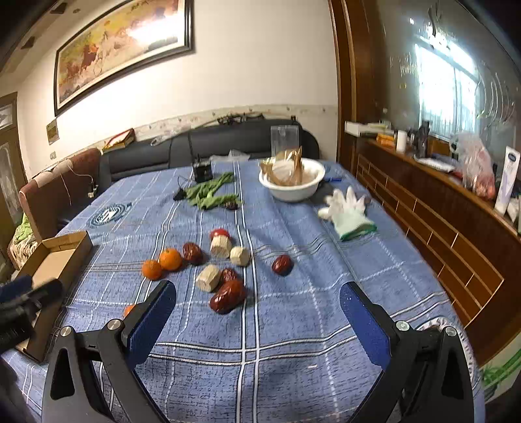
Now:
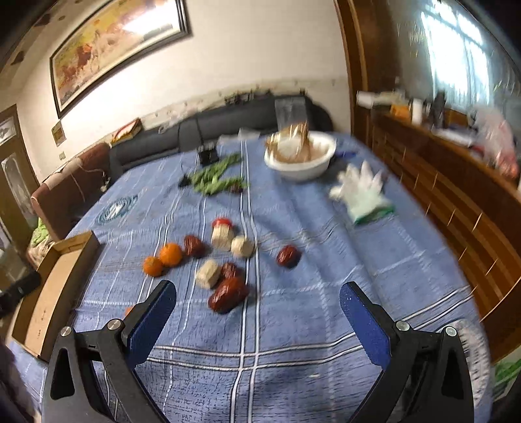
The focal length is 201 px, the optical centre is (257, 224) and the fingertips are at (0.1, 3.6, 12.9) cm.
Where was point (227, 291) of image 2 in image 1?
[230, 292]
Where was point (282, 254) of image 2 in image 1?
[277, 262]
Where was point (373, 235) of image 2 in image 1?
[357, 248]
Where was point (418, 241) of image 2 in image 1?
[398, 254]
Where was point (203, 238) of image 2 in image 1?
[201, 247]
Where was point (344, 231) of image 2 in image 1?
[331, 245]
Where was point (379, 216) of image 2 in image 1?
[362, 234]
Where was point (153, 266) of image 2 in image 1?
[152, 269]
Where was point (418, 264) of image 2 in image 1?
[398, 272]
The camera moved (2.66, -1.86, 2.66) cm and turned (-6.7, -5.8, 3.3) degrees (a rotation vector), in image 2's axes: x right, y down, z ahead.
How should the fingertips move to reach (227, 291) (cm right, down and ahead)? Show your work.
In image 1: (230, 292)
Lens distortion: small
Corrected for the turn = (230, 292) rotated by (6.7, 5.8, -3.3) degrees = (254, 267)
Disparity in x = 254 - 227 = 27 px
Pixels from centre = 254 - 257 = -3 px
Depth = (focal length * move right - pixels from centre * move ahead) / disparity = (201 * 2.66 - (-3) * 2.66) / 27 = (534.66 - (-7.98)) / 27 = 542.64 / 27 = 20.1 cm
Right of the camera: about -3.1 cm
Down from the camera: about 7.0 cm
From the fingertips = (right, down, depth) - fingertips = (-3.1, 7.0, 20.1) - (0.1, 3.6, 12.9) = (-3.2, 3.4, 7.2) cm
Would closing now pinch that exact spot? no
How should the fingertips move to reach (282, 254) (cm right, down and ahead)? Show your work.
In image 1: (277, 262)
Lens distortion: small
Corrected for the turn = (277, 262) rotated by (6.7, 5.8, -3.3) degrees = (299, 237)
Disparity in x = 299 - 282 = 17 px
Pixels from centre = 299 - 257 = 42 px
Depth = (focal length * move right - pixels from centre * move ahead) / disparity = (201 * 2.66 - 42 * 2.66) / 17 = (534.66 - 111.72) / 17 = 422.94 / 17 = 24.9 cm
Right of the camera = (x - centre x) * depth / focal length = (282 - 257) * 24.9 / 201 = 3.1 cm
Down from the camera = (y - centre y) * depth / focal length = (254 - 224) * 24.9 / 201 = 3.7 cm
From the fingertips = (right, down, depth) - fingertips = (3.1, 3.7, 24.9) - (0.1, 3.6, 12.9) = (3.0, 0.1, 12.0) cm
Would closing now pinch that exact spot? no
